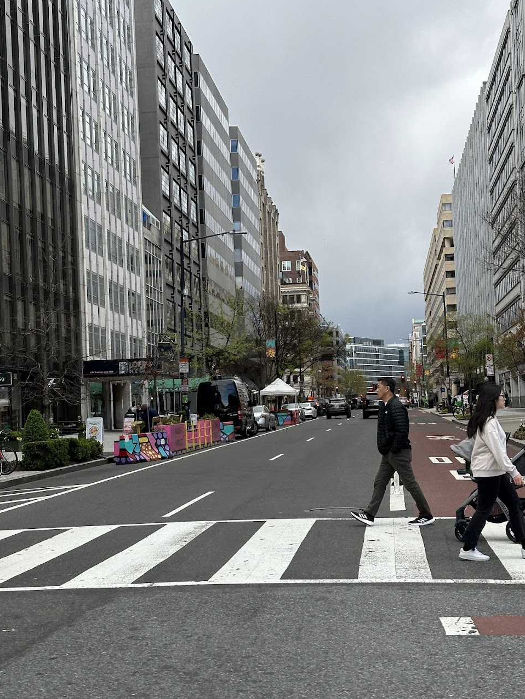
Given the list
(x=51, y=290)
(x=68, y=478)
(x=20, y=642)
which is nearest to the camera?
(x=20, y=642)

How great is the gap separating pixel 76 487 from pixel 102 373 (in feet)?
99.0

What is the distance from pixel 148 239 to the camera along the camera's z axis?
65976mm

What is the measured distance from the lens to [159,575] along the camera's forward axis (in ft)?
26.0

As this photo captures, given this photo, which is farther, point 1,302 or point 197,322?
point 197,322

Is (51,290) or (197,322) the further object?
(197,322)

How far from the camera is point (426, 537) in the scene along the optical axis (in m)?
9.64

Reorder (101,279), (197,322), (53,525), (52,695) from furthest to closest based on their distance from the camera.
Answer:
(197,322) → (101,279) → (53,525) → (52,695)

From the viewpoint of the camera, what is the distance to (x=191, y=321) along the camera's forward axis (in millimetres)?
73419

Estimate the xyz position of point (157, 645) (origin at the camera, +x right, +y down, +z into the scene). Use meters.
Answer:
(-0.70, 1.97, 5.57)

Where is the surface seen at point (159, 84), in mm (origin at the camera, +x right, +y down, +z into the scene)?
(-8810, -22619, 71299)

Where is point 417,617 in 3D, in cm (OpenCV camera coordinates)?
(113, 195, 608)

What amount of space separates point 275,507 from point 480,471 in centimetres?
529

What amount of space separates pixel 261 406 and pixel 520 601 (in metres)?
43.1

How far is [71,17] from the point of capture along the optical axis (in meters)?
51.5

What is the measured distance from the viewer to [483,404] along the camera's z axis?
8046 millimetres

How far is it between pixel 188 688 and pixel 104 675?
0.60 meters

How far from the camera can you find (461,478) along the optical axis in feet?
54.4

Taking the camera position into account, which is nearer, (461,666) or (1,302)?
(461,666)

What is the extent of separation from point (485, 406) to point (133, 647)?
4.14 m

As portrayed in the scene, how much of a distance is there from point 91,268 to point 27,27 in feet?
47.9

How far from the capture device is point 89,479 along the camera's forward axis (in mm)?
19891

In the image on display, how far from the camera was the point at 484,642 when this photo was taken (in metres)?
5.39
